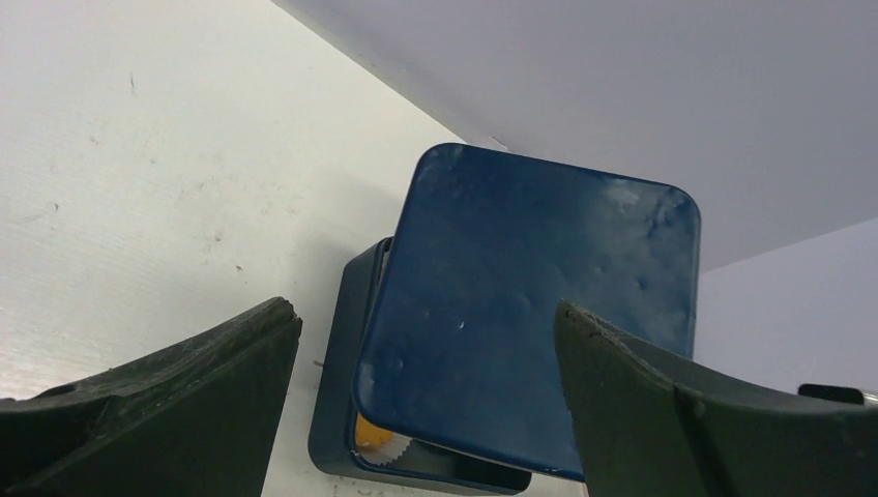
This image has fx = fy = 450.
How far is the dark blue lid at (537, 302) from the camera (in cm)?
26.9
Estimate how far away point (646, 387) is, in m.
0.081
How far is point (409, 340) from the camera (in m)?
0.255
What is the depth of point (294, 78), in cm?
45.0
